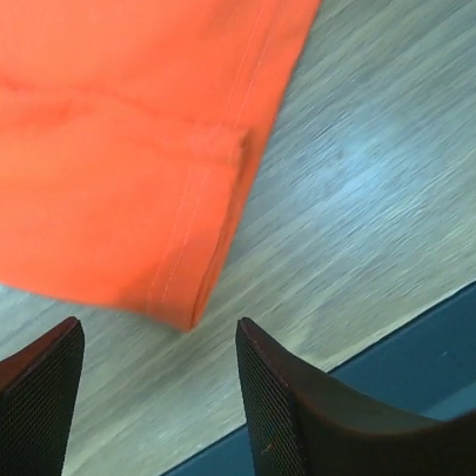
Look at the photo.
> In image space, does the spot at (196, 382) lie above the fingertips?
no
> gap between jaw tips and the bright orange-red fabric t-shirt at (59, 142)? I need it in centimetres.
~8.0 cm
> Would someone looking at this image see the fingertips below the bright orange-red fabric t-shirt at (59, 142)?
yes
